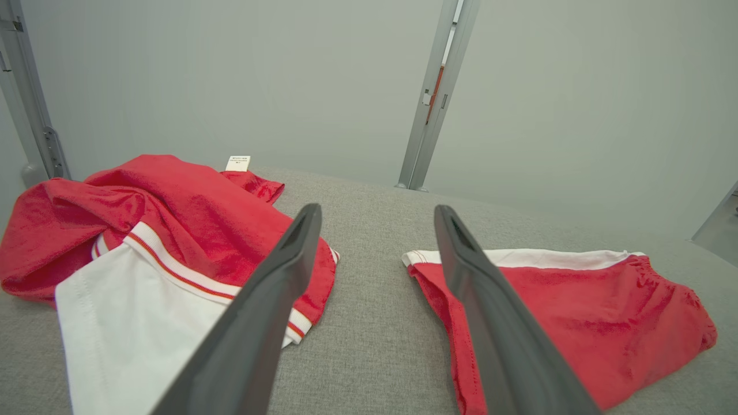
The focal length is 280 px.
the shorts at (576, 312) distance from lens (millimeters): 253
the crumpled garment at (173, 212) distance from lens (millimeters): 238
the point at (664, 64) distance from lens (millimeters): 658
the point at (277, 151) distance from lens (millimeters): 773
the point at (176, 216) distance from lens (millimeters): 235
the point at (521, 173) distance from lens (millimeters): 800
